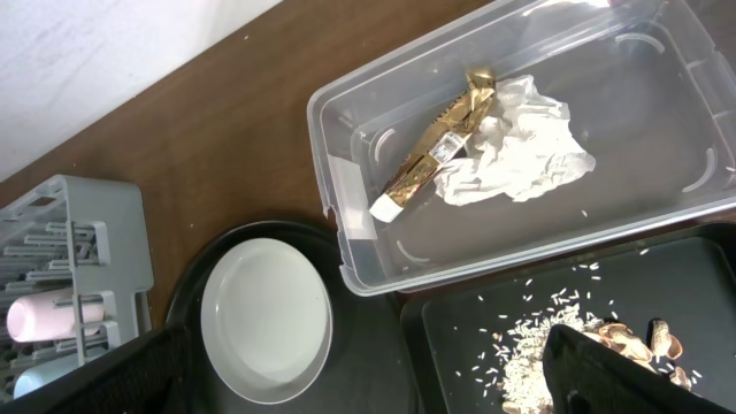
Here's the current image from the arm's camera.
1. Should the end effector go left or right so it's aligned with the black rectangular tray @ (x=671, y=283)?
right
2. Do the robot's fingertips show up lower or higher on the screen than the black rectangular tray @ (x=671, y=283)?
lower
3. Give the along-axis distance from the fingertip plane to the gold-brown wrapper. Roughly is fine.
28 centimetres
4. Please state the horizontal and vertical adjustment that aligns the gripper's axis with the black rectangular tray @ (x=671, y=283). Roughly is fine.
24 centimetres to the right; 11 centimetres down
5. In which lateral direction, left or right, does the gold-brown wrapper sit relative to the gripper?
right
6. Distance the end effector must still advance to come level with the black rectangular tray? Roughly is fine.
17 centimetres
